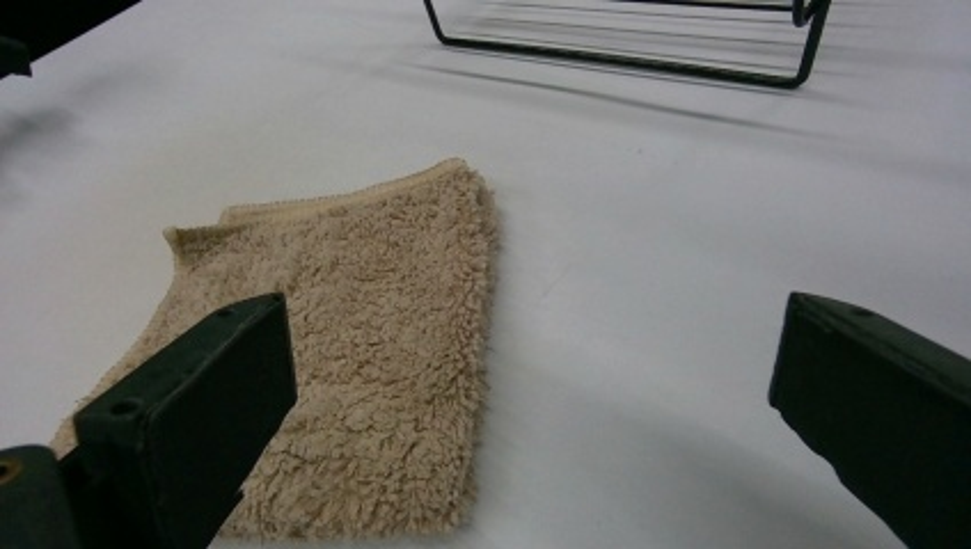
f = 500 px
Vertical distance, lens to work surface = 136 millimetres
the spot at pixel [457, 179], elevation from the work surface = 15 millimetres
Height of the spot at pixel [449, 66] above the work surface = 0 millimetres
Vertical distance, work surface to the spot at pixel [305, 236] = 15 millimetres
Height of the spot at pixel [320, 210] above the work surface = 15 millimetres
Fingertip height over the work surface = 45 millimetres
